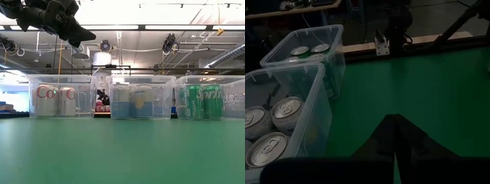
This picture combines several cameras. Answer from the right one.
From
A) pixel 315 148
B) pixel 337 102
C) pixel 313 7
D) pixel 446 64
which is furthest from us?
pixel 313 7

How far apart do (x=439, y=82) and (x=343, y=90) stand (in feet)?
0.987

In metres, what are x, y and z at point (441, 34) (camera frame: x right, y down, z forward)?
(0.293, -0.225, 0.637)

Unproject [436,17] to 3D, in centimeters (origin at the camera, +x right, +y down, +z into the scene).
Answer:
(137.1, -148.3, 322.4)

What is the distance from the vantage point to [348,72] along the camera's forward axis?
2.005 feet

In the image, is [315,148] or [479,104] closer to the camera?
[315,148]

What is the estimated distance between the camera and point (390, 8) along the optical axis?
57.1 centimetres

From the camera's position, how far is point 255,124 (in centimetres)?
28.8

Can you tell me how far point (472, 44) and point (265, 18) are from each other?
97.39 inches

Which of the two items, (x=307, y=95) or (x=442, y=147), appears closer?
(x=442, y=147)

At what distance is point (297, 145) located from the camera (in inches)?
8.46

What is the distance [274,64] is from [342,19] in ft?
11.649

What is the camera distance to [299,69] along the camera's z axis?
38.9 cm

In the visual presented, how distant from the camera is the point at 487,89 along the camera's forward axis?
0.439m

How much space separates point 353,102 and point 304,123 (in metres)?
0.244

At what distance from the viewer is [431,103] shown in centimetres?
43.0

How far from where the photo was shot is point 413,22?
10.408ft

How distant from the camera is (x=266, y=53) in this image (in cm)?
210.0

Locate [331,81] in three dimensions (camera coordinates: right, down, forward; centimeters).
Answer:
(-10.0, -3.0, 46.7)

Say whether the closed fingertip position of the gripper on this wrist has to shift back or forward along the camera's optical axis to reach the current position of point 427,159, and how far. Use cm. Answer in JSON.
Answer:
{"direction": "back", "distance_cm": 5.6}

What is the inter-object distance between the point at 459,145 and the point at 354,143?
0.222 metres

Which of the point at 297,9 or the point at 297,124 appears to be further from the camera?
the point at 297,9

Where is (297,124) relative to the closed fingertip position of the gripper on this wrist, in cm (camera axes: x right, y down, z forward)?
(-11.4, 2.6, 12.8)

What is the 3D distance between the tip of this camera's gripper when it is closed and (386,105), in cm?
34.6

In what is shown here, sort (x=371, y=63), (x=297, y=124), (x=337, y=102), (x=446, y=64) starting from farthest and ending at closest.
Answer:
(x=371, y=63)
(x=446, y=64)
(x=337, y=102)
(x=297, y=124)

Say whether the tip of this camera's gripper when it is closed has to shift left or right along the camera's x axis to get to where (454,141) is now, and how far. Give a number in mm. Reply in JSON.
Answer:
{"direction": "right", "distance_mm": 168}

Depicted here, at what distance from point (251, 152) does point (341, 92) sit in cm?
30.8
